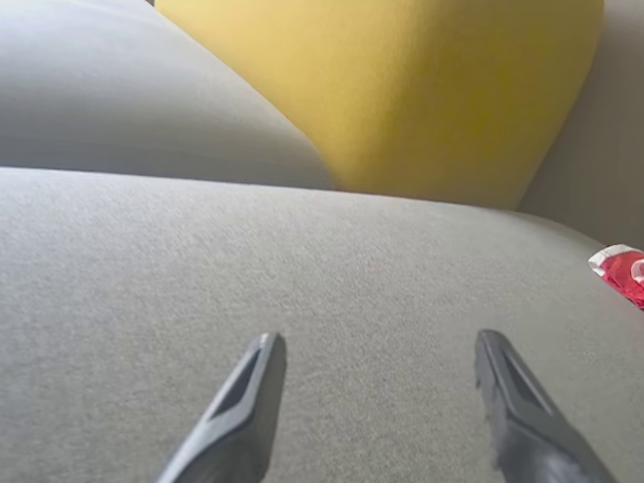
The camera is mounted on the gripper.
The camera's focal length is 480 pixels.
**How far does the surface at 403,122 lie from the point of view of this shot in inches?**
It's roughly 23.3 inches from the lens.

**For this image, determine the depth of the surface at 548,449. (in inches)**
It's roughly 2.6 inches from the lens.

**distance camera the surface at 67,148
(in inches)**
18.4 inches or so.

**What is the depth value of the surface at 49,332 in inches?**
7.8 inches.

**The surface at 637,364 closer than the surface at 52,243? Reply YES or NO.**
NO

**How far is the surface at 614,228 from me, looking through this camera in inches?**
The depth is 26.5 inches.

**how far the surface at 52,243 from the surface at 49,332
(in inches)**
Roughly 2.8 inches.

